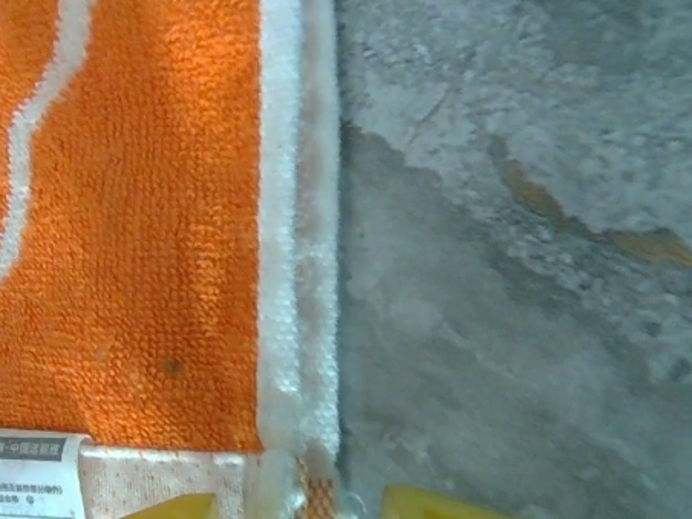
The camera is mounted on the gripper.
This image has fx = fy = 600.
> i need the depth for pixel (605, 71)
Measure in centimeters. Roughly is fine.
9 centimeters
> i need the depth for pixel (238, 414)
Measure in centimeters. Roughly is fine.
10 centimeters
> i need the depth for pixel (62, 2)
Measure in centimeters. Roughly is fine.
11 centimeters
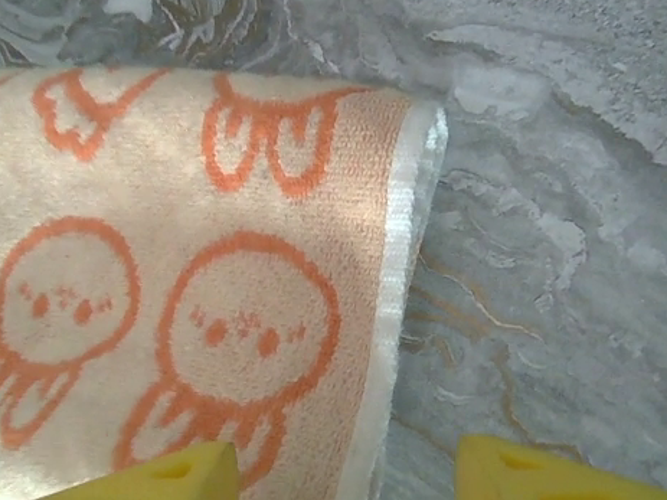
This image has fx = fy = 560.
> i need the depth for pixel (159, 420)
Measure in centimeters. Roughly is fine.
14 centimeters
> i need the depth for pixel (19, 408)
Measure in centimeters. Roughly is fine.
15 centimeters
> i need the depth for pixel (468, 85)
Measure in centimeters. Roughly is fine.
15 centimeters
